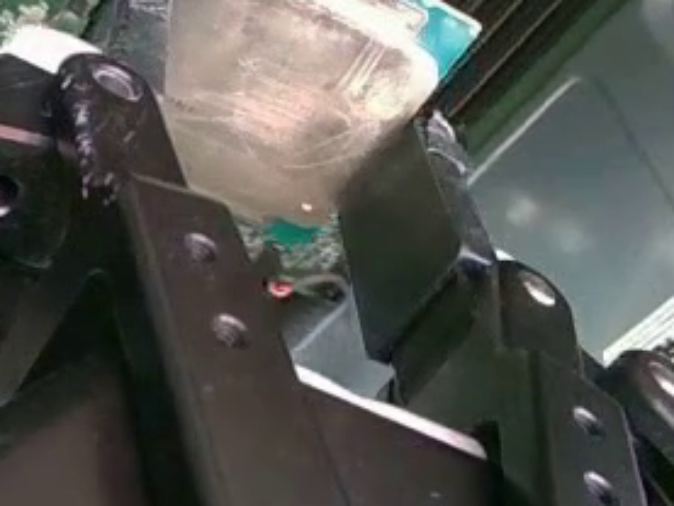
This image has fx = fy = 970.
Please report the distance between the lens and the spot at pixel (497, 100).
The spot at pixel (497, 100) sits about 321 millimetres away.
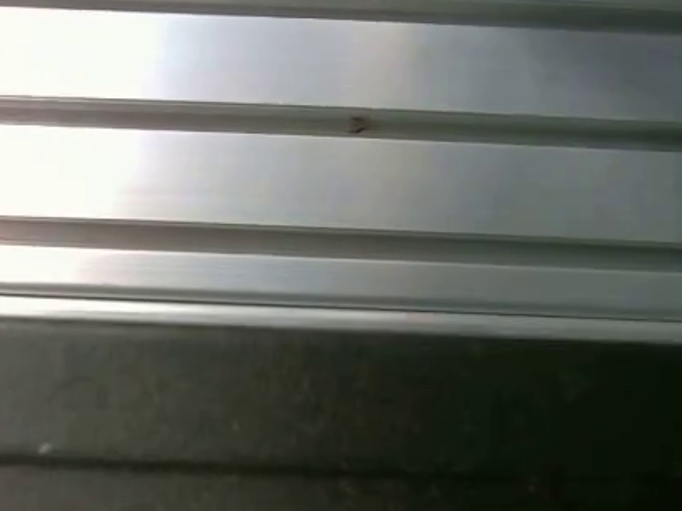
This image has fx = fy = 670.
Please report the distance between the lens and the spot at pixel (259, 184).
The spot at pixel (259, 184) sits about 216 millimetres away.
